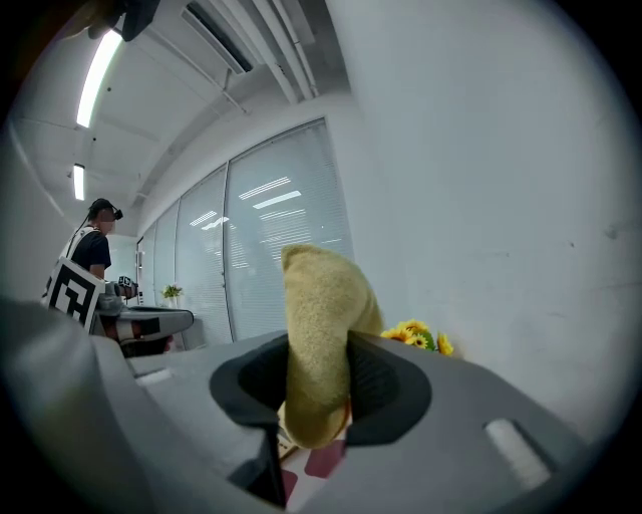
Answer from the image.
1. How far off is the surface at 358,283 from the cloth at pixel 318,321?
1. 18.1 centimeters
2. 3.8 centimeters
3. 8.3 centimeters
2
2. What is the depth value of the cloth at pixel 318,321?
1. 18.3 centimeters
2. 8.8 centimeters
2
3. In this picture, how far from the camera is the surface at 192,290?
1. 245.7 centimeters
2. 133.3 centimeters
2
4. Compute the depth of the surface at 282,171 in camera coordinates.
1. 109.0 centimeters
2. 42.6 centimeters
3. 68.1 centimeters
1
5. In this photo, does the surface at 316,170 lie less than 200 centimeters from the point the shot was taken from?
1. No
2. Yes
2
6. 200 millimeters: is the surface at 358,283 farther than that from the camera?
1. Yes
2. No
2
